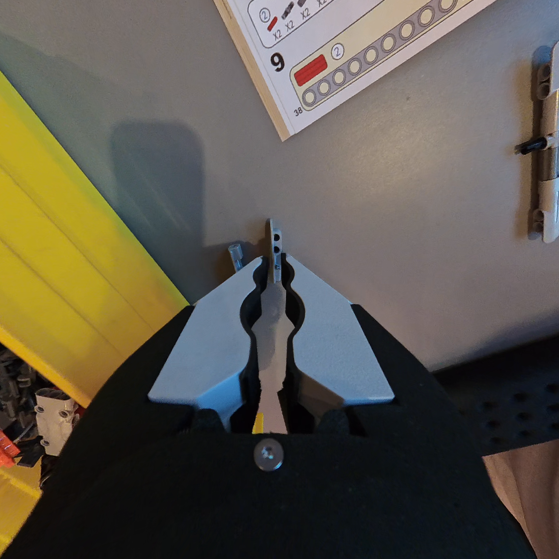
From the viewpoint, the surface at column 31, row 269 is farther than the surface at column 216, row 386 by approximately 2 cm.
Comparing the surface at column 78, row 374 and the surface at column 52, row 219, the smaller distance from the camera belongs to the surface at column 78, row 374.
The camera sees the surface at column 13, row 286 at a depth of 8 cm.
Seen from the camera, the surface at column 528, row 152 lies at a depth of 14 cm.
